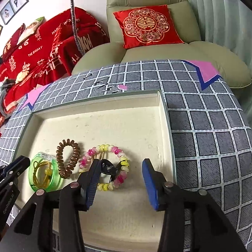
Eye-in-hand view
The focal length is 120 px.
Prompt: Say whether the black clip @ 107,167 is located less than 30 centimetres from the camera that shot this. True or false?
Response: True.

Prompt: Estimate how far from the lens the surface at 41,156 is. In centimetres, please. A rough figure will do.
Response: 17 centimetres, roughly.

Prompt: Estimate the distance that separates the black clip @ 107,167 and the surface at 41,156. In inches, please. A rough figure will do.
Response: Roughly 5 inches in a straight line.

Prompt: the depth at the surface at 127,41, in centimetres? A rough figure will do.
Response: It's roughly 65 centimetres from the lens.

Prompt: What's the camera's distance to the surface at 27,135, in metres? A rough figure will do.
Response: Approximately 0.21 metres.

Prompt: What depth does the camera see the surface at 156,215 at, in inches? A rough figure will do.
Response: I'd say 4 inches.

